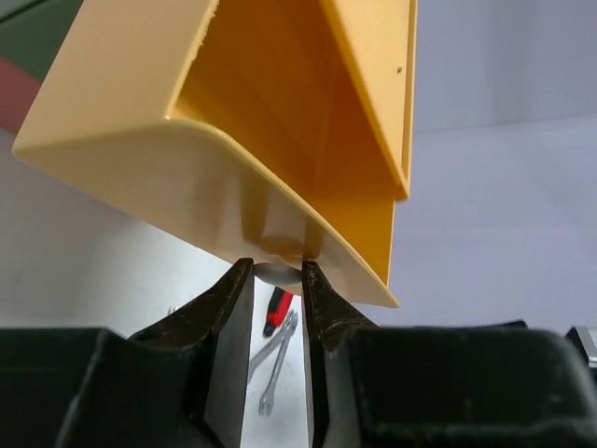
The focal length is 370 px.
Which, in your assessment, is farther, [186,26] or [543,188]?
[543,188]

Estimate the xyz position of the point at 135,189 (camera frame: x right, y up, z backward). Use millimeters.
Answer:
(-44, 11, -103)

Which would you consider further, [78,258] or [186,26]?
[78,258]

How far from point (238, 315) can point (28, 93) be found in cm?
16.7

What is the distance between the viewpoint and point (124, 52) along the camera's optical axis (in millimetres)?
88

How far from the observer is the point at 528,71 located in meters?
0.672

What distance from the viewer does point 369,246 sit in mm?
234

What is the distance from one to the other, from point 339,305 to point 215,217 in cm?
5.0

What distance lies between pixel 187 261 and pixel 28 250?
152 millimetres

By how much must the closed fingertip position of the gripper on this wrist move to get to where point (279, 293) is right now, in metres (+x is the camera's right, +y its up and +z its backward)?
(-0.012, -0.078, -0.379)

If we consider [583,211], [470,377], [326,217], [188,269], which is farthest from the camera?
[583,211]

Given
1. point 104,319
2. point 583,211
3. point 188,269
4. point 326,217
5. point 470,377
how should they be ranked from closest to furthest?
point 470,377 → point 326,217 → point 104,319 → point 188,269 → point 583,211

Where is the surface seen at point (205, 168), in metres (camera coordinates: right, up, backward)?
(-0.021, 0.014, -0.089)

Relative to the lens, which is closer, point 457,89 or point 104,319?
point 104,319

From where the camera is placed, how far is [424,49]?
2.166 feet

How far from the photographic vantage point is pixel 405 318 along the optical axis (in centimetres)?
80.2

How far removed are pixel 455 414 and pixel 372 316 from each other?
2.779 ft

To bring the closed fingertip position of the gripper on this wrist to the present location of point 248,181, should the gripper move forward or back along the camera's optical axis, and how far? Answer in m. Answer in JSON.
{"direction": "back", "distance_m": 0.055}

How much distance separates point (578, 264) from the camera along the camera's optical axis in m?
0.694

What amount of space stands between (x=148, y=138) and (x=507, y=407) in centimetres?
7.7

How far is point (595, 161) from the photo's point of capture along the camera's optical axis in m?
0.728

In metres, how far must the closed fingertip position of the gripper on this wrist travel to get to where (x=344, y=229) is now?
0.106

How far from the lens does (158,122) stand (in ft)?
0.242

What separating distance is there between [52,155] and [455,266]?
816 millimetres

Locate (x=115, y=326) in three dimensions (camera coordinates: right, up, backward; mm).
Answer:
(-141, -79, -292)

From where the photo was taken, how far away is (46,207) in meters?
0.246

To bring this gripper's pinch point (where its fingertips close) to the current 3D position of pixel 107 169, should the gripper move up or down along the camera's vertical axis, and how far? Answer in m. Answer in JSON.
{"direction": "up", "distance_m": 0.032}
